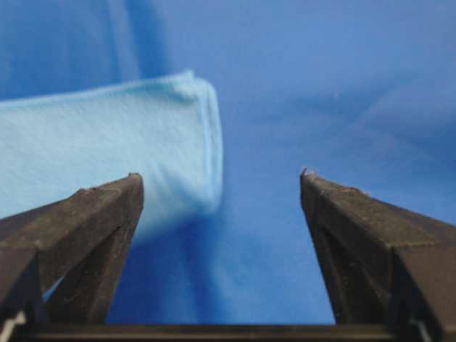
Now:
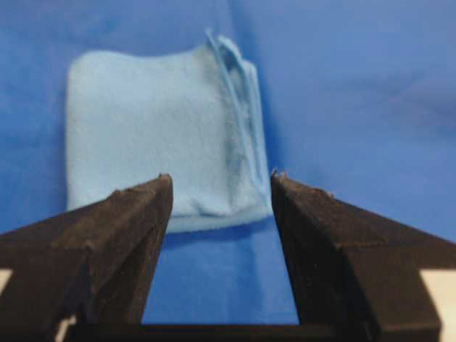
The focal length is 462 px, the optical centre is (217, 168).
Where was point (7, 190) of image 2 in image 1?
out of view
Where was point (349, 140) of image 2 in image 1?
hidden
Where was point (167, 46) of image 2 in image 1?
[50, 66]
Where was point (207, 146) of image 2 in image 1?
hidden
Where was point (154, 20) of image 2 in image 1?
[30, 25]
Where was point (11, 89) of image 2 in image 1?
out of view
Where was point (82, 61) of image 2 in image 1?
out of view
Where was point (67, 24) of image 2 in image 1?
out of view
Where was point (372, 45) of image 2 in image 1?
[333, 44]
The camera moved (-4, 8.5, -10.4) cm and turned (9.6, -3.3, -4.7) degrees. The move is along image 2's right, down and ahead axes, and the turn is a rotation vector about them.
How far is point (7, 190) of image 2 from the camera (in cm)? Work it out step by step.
In image 1: out of view, so can't triangulate
Estimated depth ≈ 33.9 cm
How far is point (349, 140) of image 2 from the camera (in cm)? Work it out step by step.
In image 1: hidden, so can't triangulate
Estimated depth ≈ 35.3 cm
